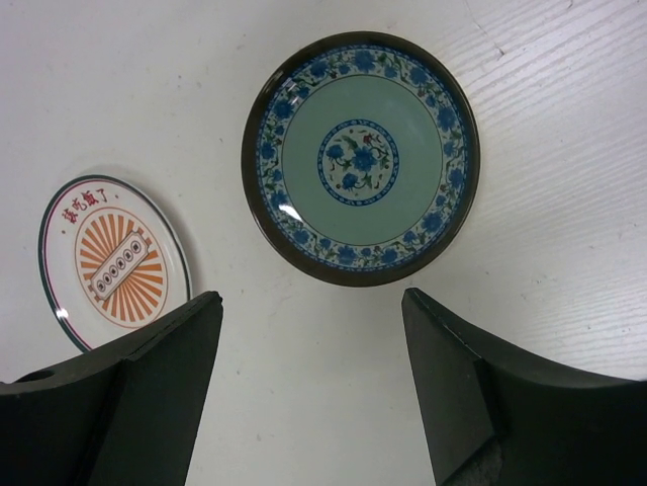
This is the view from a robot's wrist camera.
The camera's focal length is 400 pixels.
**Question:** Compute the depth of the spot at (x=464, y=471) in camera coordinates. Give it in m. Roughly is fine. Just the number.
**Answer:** 0.09

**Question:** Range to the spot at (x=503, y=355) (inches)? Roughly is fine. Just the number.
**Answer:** 3

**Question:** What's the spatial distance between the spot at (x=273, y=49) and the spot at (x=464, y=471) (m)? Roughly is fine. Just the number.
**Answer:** 0.27

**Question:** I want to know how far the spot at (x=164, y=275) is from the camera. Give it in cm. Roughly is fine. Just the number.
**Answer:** 34

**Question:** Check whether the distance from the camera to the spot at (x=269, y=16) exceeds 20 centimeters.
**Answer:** yes

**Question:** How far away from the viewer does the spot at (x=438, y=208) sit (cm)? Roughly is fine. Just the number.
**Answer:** 24

